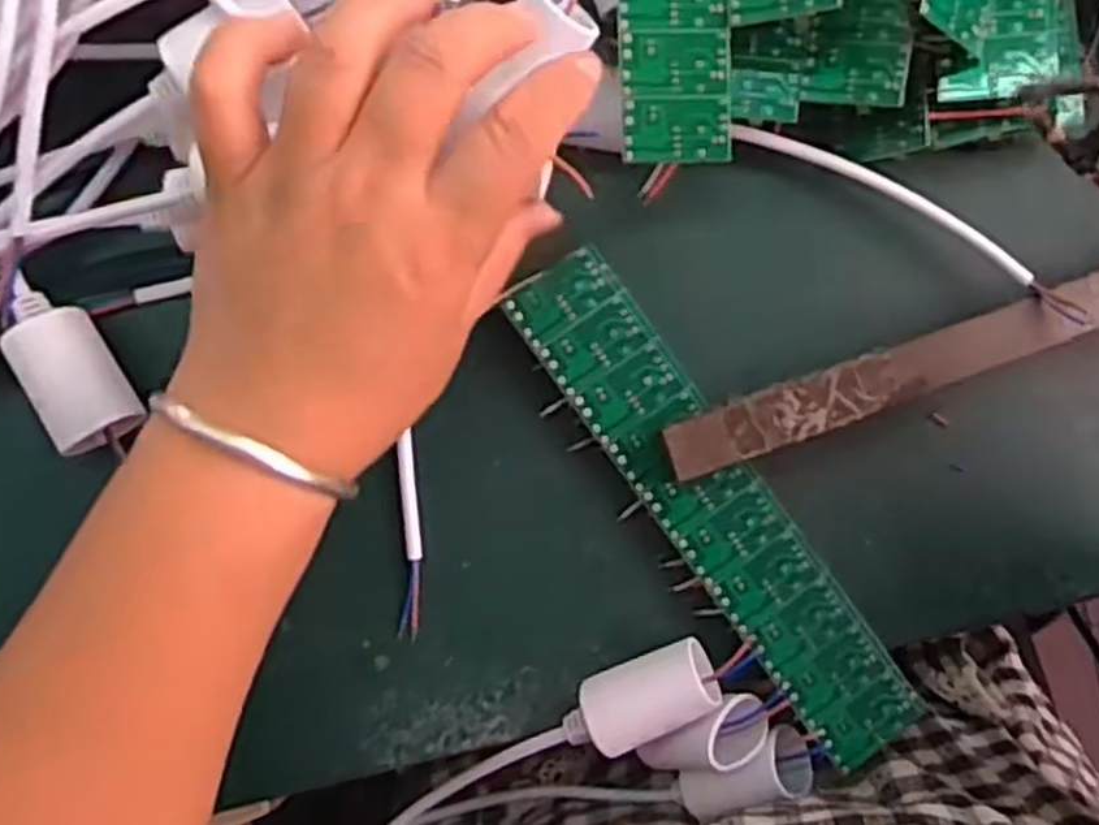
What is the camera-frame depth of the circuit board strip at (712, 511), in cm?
35.8
